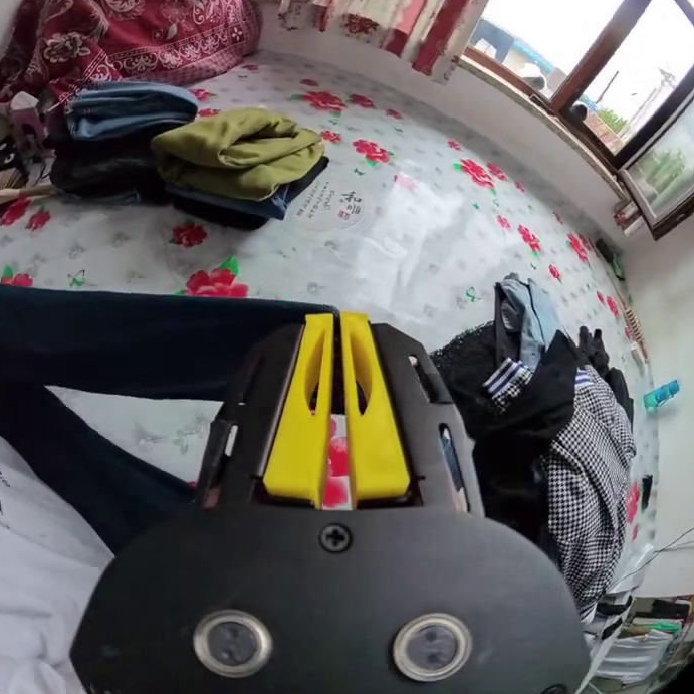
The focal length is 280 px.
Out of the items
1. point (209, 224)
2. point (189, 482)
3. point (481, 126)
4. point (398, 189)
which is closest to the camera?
point (189, 482)

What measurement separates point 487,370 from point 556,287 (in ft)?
2.161

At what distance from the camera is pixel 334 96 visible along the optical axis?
0.956 m

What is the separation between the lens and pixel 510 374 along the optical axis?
61.4 cm

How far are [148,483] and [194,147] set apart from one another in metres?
0.596

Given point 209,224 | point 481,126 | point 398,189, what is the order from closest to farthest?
point 209,224, point 398,189, point 481,126

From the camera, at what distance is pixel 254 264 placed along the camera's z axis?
22.61 inches

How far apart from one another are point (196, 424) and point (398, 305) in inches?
19.64

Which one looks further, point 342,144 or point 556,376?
point 342,144

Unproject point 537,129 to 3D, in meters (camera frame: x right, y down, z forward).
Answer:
(1.080, -1.133, 1.038)

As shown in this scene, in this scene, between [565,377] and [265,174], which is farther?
[565,377]

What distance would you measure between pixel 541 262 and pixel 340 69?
1427 millimetres

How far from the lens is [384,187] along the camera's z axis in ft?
2.647

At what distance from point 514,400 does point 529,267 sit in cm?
62.7

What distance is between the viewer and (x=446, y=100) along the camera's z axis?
3.605 feet

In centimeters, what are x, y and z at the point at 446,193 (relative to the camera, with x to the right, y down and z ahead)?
(38.0, -55.6, 91.2)

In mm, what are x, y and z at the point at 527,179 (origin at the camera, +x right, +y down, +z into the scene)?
(1090, -941, 1280)

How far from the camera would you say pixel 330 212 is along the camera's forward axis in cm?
69.5

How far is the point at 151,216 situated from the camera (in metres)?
0.525

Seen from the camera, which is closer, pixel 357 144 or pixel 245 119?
pixel 245 119

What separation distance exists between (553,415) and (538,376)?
100 millimetres

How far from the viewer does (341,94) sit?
38.52 inches

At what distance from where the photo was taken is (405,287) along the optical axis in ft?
2.242
